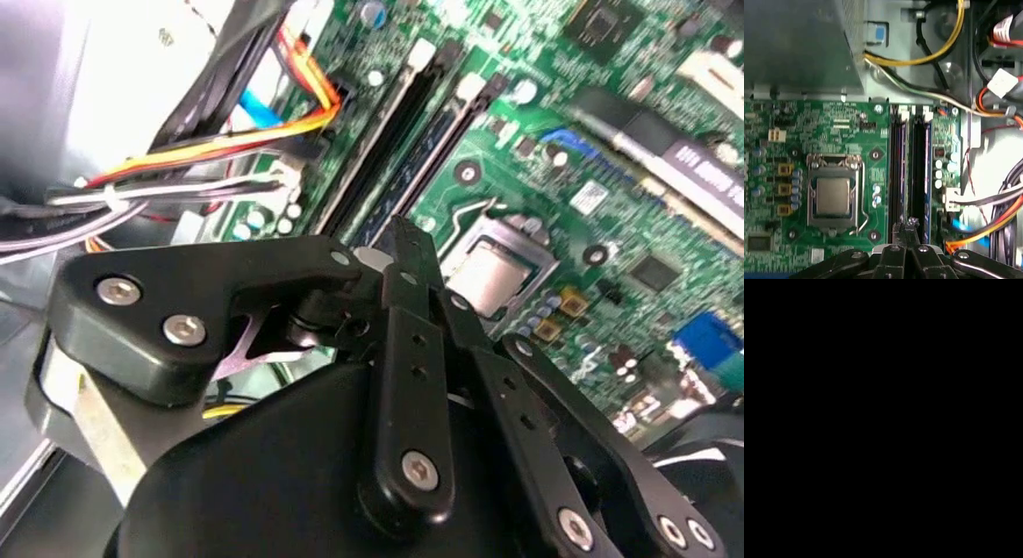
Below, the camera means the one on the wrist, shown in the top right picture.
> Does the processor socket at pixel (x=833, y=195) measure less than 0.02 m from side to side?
No.
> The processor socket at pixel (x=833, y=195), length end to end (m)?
0.067 m.
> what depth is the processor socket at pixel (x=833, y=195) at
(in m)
0.208 m.
